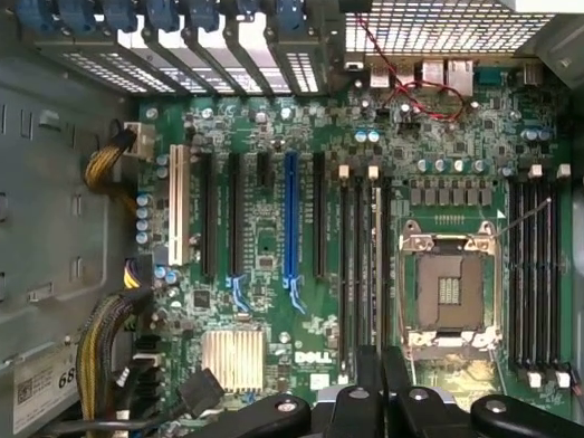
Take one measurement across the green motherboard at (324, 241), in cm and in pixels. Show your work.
Real size ≈ 31.5 cm
Endpoints: (139, 241), (570, 241)
Size in pixels = 570 - 139 = 431 px
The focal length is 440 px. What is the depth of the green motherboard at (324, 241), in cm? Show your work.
Distance from the camera = focal length * real size / size in pixels = 440 * 31.5 / 431 = 32.2 cm
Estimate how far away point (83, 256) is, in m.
0.272
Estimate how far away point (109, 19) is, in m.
0.207
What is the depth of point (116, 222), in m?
0.308
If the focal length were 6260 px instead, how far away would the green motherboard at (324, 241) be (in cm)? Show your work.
Distance from the camera = focal length * real size / size in pixels = 6260 * 31.5 / 431 = 457.5 cm
